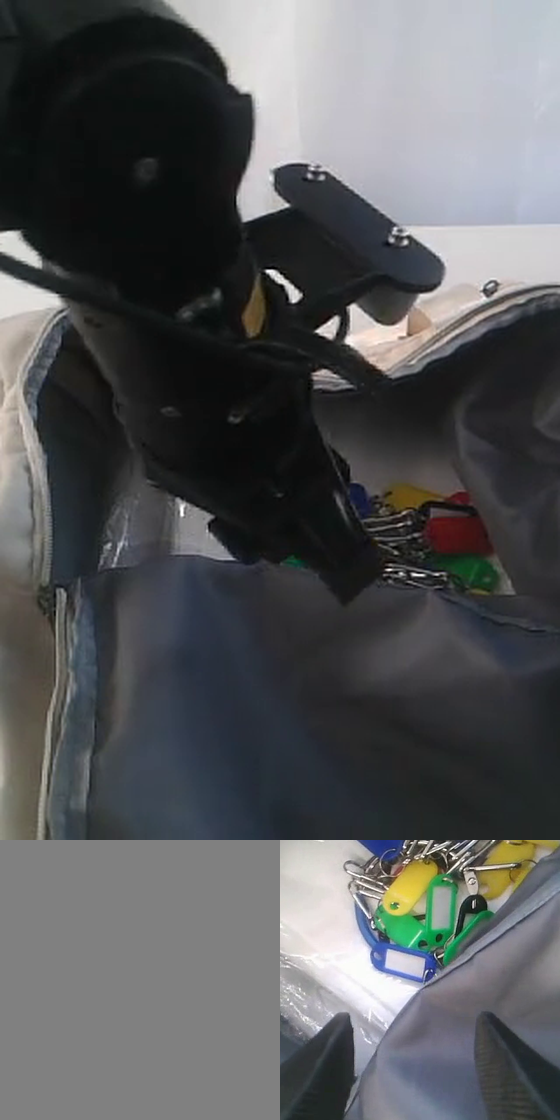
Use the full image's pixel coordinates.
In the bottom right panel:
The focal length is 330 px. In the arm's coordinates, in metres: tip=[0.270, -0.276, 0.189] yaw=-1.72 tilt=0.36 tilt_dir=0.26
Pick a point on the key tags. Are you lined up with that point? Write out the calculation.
Key tags: pixel (442, 908)
Where the gripper would land: (431, 998)
Offset right in the image: about 0.005 m
Offset up in the image: about 0.055 m
Image right, in the arm's axes = (cos(yaw), sin(yaw)) = (cos(-1.72), sin(-1.72)) = (-0.149, -0.989)
Image up, in the arm's axes = (-sin(yaw), cos(yaw)) = (0.989, -0.149)
Move = offset right * image right + offset up * image up = 0.005 * (-0.149, -0.989) + 0.055 * (0.989, -0.149) = (0.054, -0.013) m
Target = tip + move = (0.270, -0.276) + (0.054, -0.013) = (0.324, -0.289) m
Length of the move = sqrt(0.054^2 + (-0.013)^2) = 0.056 m
Lined up (within 0.02 m)? 0.056 >= 0.02, so no
